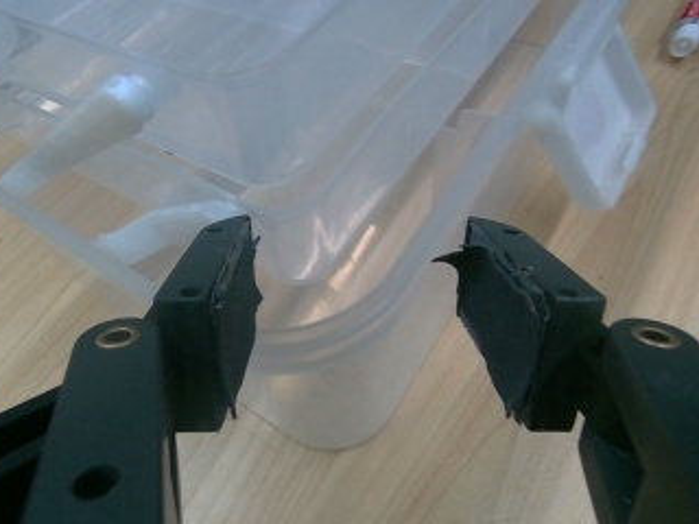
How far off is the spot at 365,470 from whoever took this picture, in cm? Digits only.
18.1
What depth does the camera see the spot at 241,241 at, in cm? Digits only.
9.6
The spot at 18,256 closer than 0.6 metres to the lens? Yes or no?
Yes
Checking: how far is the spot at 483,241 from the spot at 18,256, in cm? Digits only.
27.5
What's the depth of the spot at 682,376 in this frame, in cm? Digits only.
6.4
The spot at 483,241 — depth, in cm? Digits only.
9.6
